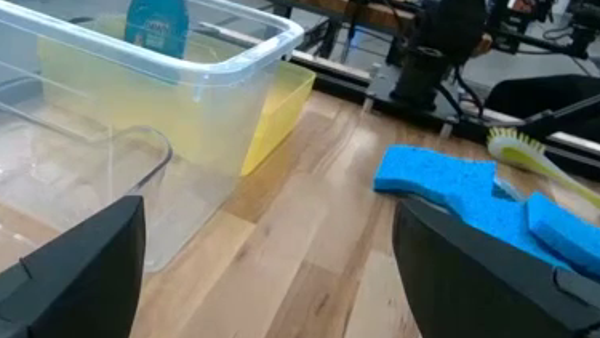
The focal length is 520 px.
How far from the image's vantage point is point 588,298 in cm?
7.2

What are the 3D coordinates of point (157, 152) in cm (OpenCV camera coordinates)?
(-8.5, -0.9, 30.0)

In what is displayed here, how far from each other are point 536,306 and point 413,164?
0.469m

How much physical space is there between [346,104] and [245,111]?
15.43 inches

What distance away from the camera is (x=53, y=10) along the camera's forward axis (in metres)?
0.450

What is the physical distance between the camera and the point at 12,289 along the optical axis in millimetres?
62

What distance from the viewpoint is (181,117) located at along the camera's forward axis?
28.5cm

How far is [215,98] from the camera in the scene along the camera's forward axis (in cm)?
29.0

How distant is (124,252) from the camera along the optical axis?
0.278 feet

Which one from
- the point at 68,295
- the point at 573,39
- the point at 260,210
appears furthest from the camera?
the point at 573,39

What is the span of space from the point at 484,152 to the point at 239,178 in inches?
15.18

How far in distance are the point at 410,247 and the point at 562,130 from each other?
2.270 feet

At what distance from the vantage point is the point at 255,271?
37.0 cm

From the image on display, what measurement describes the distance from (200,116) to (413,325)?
20.3 cm

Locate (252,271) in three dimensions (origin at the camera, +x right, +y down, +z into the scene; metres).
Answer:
(-0.035, 0.072, 0.369)

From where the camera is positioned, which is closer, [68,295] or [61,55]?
[68,295]

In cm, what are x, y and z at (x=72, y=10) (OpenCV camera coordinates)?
(-21.5, -14.9, 45.8)

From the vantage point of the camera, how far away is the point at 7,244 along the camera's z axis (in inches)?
12.53

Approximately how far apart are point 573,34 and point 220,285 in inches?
68.00

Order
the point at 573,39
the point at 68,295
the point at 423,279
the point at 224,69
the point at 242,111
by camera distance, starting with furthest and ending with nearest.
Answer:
1. the point at 573,39
2. the point at 242,111
3. the point at 224,69
4. the point at 423,279
5. the point at 68,295

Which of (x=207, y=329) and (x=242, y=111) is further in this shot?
(x=242, y=111)

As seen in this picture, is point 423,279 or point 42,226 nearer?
point 423,279

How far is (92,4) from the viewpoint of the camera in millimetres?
453
